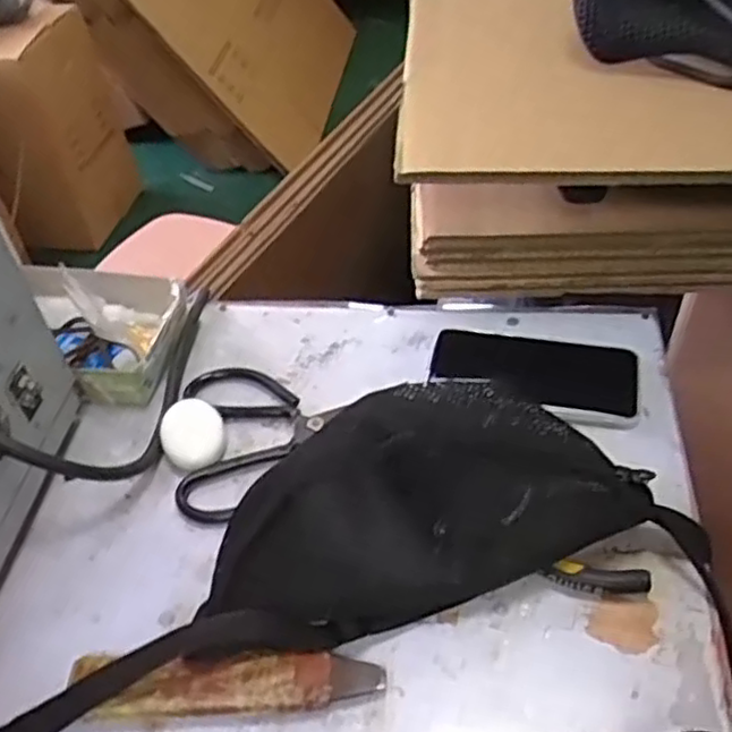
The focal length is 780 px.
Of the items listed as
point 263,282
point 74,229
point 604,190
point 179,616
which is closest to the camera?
point 179,616

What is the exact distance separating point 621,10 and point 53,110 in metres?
1.626

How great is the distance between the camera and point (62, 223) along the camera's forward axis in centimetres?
212.1

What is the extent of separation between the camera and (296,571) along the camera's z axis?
47.7 cm

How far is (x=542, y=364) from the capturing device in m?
0.614

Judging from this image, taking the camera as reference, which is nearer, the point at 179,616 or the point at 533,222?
the point at 179,616

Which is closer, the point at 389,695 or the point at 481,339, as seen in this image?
the point at 389,695

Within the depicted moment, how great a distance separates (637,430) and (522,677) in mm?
205

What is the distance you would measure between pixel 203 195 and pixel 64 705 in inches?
78.10

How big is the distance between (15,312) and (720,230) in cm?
53.3

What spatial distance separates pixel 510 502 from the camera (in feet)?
1.562

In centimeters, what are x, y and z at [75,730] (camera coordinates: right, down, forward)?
(-16.9, 21.2, 45.3)

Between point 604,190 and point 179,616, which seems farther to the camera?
point 604,190

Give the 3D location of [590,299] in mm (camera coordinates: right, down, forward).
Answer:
(192, -57, 664)

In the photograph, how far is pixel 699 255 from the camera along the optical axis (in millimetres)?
632

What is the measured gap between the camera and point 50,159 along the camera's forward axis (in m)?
1.997

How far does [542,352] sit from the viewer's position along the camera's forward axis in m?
0.624

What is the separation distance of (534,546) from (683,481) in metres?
0.135

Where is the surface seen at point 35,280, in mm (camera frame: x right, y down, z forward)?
(-297, -77, 700)

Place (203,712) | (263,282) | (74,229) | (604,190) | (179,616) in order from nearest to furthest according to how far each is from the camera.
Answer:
(203,712)
(179,616)
(604,190)
(263,282)
(74,229)

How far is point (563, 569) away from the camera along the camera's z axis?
0.487 m

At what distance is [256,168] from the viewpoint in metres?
2.204

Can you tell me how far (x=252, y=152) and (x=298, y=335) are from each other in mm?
1634
